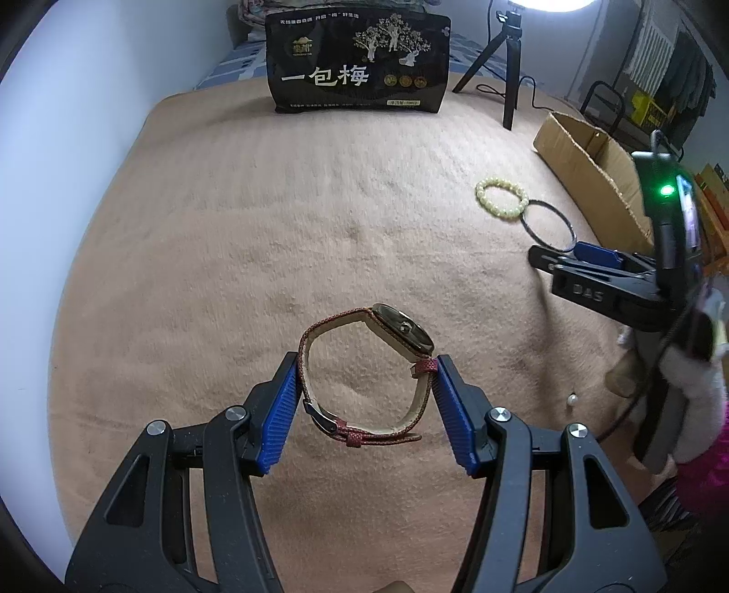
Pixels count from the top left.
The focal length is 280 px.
Not the pixel distance, the real one: how far is the point at (234, 361) from the point at (466, 128)?
a. 813 millimetres
b. 374 millimetres
c. 1768 millimetres
d. 3841 millimetres
b

Checking: how far is the point at (466, 128) from my camera right now?
a. 823 millimetres
b. 196 millimetres
c. 510 millimetres
d. 316 millimetres
d

In this image, is the point at (223, 186) over 100 millimetres away from the camera?
a. Yes
b. No
a

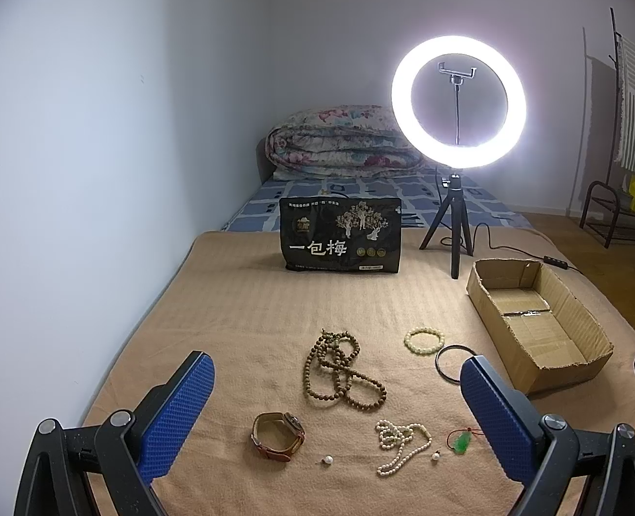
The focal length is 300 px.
Not the pixel distance, the real one: how far is the point at (529, 139) from the point at (144, 169)?
a. 605 millimetres
b. 2107 millimetres
c. 1390 millimetres
d. 917 millimetres
b

Checking: how far is the point at (144, 169) from my camera right now?
a. 1095 millimetres
b. 509 millimetres
c. 237 millimetres
b

In this image, is the point at (125, 53) over 200 millimetres away from the camera?
a. Yes
b. No
a

